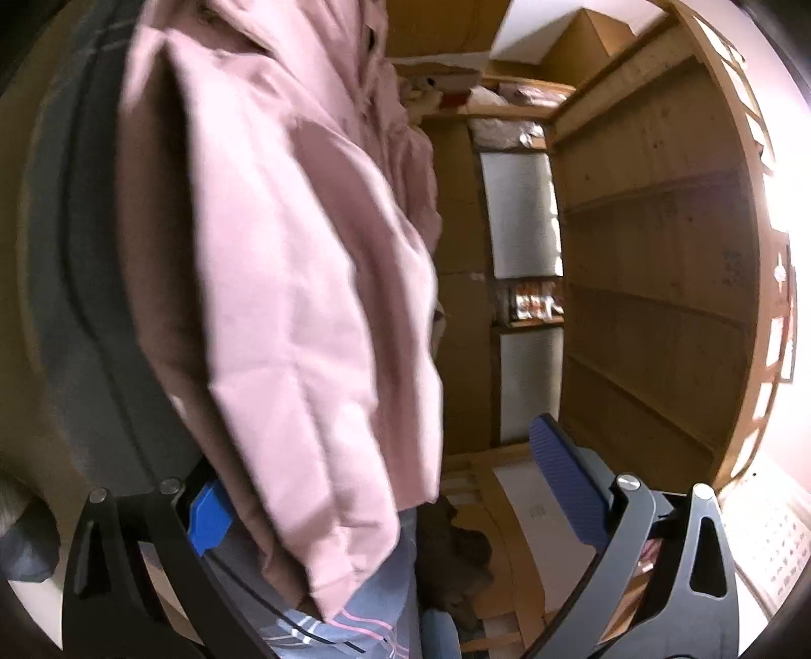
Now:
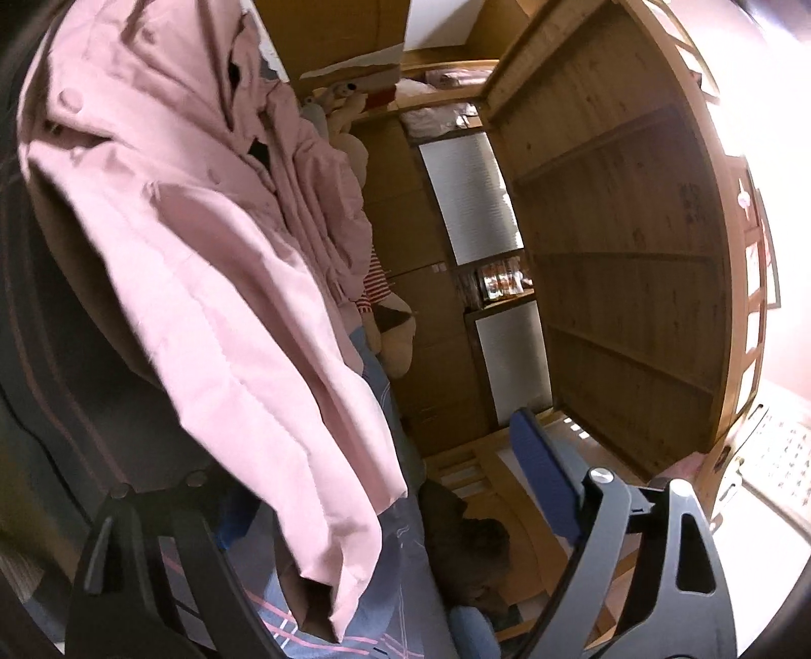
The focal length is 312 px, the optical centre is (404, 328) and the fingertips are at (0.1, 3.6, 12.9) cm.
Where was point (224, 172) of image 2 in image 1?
[352, 127]
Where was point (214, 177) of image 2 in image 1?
[346, 129]
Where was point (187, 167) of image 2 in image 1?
[329, 110]
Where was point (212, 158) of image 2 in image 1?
[345, 110]
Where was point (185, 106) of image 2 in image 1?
[336, 49]
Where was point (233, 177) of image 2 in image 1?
[356, 135]
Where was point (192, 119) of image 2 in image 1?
[335, 65]
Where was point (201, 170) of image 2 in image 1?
[339, 119]
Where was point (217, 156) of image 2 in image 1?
[348, 110]
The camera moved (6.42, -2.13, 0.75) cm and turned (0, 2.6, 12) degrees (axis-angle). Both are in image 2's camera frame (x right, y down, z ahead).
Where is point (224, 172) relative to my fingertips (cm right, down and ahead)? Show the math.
Same point in image 1: (352, 127)
Lens distortion: too large to triangulate
Depth ≈ 21.4 cm
Right of the camera ≈ -15.8 cm
Down from the camera ≈ -13.7 cm
From the fingertips = (right, down, depth) - fingertips = (-15.8, -13.7, 21.4) - (0.1, 3.6, 12.9) = (-15.9, -17.3, 8.5) cm
Between the fingers? no
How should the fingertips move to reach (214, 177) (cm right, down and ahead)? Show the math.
Same point in image 1: (346, 129)
Lens distortion: too large to triangulate
Depth ≈ 19.2 cm
Right of the camera ≈ -15.1 cm
Down from the camera ≈ -12.0 cm
From the fingertips = (right, down, depth) - fingertips = (-15.1, -12.0, 19.2) - (0.1, 3.6, 12.9) = (-15.2, -15.6, 6.3) cm
Between the fingers? no
